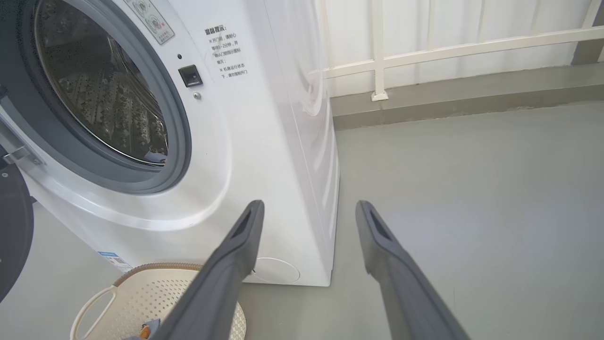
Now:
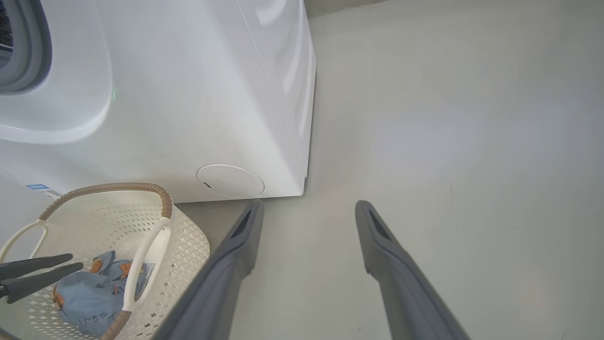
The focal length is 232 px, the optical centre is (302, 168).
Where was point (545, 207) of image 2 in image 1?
[531, 314]
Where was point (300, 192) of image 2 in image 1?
[327, 283]
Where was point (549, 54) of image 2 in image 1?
[530, 179]
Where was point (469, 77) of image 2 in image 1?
[464, 194]
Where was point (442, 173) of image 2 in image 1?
[445, 278]
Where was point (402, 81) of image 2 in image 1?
[410, 192]
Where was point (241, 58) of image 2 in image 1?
[306, 197]
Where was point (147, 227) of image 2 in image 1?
hidden
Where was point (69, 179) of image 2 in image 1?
[142, 252]
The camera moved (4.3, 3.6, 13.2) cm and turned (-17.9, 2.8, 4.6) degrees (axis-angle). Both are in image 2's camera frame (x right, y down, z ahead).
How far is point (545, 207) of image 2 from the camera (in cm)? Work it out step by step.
Match in image 1: (531, 314)
Lens distortion: too large to triangulate
Depth ≈ 30.6 cm
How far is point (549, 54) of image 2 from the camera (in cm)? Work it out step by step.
Match in image 1: (530, 179)
Lens distortion: too large to triangulate
Depth ≈ 45.3 cm
